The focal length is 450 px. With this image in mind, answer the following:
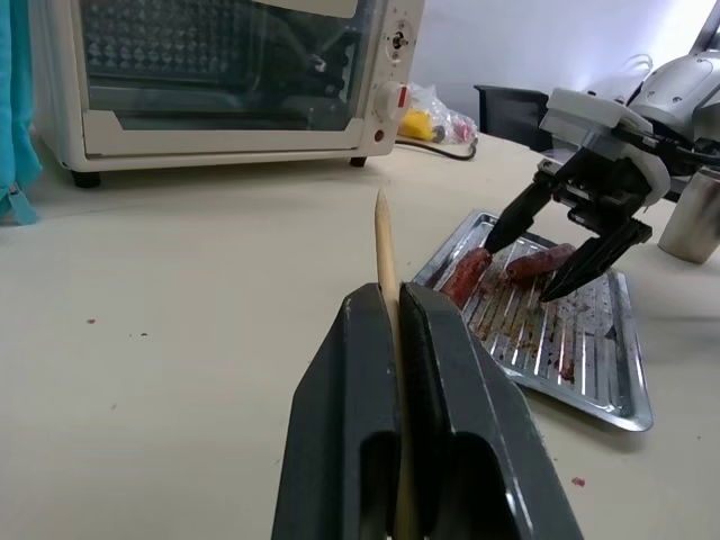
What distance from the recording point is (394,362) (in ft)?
0.223

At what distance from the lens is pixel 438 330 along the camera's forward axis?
73mm

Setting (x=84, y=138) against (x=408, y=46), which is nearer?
(x=84, y=138)

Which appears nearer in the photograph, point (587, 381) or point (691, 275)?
point (587, 381)

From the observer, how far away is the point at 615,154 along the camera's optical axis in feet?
0.942

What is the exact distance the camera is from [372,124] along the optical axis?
47.8 centimetres

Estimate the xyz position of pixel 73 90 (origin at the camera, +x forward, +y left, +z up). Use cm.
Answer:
(28.4, 18.4, 11.9)

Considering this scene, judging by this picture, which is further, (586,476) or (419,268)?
(419,268)

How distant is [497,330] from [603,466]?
0.100 m

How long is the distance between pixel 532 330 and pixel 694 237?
1.051ft

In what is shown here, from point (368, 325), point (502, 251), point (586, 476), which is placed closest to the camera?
point (368, 325)

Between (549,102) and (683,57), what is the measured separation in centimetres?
12.5

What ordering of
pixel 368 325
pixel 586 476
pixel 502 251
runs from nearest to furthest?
pixel 368 325, pixel 586 476, pixel 502 251

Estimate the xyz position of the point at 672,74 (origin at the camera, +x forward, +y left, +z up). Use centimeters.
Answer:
(31.0, -22.3, 14.2)

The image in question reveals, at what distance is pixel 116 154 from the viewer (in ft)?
1.031

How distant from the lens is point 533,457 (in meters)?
0.058

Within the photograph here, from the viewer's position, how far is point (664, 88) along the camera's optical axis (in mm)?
306

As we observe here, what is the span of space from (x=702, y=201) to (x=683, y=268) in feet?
0.238

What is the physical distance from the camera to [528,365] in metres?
0.249

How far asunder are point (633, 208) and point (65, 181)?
1.340ft

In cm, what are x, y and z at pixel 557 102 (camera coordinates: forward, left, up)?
(28.5, -13.0, 11.1)

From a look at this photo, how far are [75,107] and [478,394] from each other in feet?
1.076

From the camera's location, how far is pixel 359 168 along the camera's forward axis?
20.12 inches
